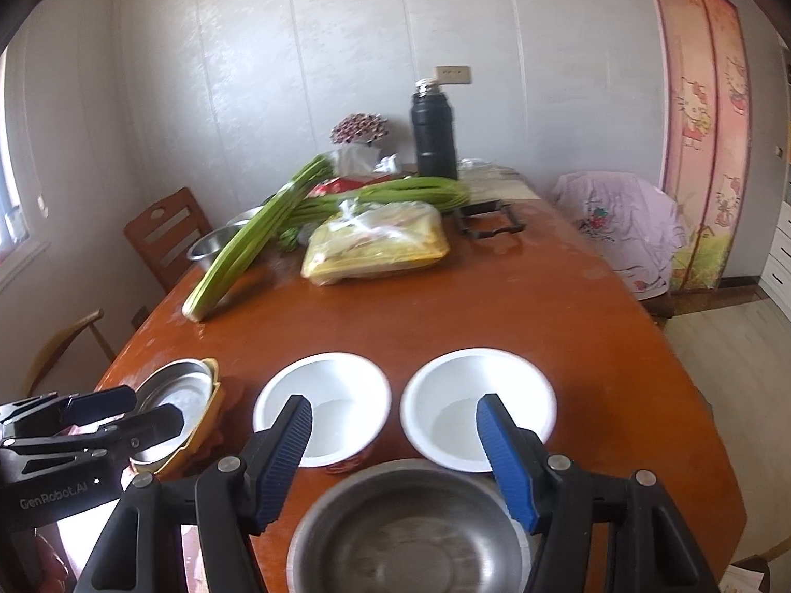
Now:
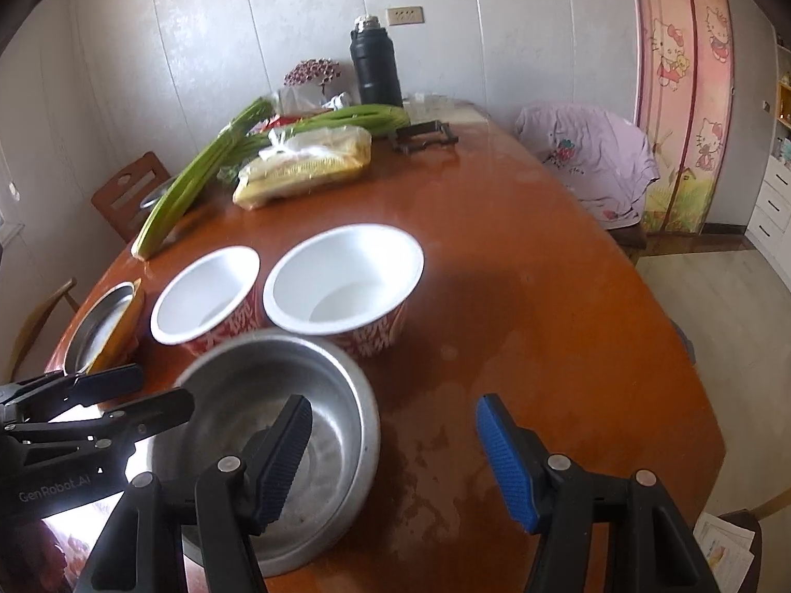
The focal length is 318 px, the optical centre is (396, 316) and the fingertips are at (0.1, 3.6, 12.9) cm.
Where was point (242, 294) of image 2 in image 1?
[379, 420]
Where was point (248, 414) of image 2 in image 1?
[384, 531]
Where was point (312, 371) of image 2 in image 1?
[458, 496]
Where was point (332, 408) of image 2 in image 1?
[478, 528]
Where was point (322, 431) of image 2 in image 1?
[461, 542]
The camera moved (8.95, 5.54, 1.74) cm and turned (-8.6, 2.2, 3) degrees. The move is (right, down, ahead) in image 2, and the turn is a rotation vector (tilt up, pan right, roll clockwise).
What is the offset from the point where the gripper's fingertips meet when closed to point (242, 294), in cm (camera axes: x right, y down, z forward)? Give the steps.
Same point in image 1: (379, 420)
Lens distortion: too large to triangulate
Depth ≈ 20.3 cm
Right of the camera ≈ -10.8 cm
Down from the camera ≈ -1.5 cm
From the fingertips = (right, down, depth) - fingertips = (-10.8, -1.5, 20.3) - (0.1, 3.6, 12.9) = (-10.9, -5.1, 7.4) cm
Between the fingers? no
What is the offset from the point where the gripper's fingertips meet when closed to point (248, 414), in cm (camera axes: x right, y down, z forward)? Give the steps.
Same point in image 1: (384, 531)
Lens distortion: too large to triangulate
Depth ≈ 18.7 cm
Right of the camera ≈ -9.8 cm
Down from the camera ≈ 6.5 cm
From the fingertips = (right, down, depth) - fingertips = (-9.8, 6.5, 18.7) - (0.1, 3.6, 12.9) = (-9.9, 2.9, 5.8) cm
Between the fingers? no
